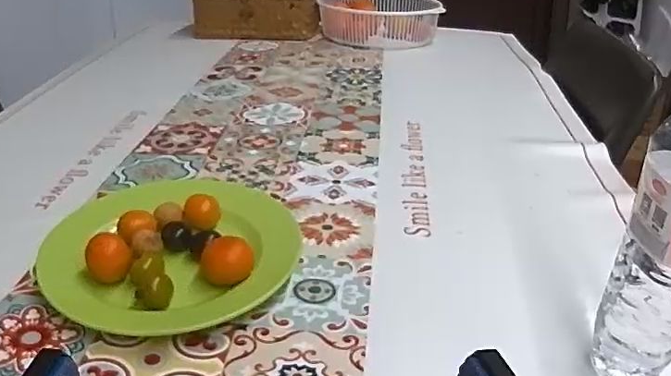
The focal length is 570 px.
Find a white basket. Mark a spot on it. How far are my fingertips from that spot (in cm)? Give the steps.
Where the fingertips would meet: pixel (273, 352), depth ≈ 12.9 cm
White basket: pixel (381, 18), depth ≈ 102.0 cm
Ahead = object depth - fingertip depth = 102.0 - 12.9 = 89.1 cm
Right of the fingertips ≈ 21.0 cm
Down from the fingertips ≈ -36.8 cm
Total distance = √(ahead² + right² + down²) = √(89.1² + 21.0² + (-36.8)²) = 98.7 cm
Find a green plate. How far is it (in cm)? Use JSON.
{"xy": [242, 287], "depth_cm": 41.9}
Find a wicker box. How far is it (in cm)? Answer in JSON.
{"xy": [254, 9], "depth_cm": 112.6}
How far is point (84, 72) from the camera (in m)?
1.008
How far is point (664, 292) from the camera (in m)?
0.277
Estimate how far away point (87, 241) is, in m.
0.484
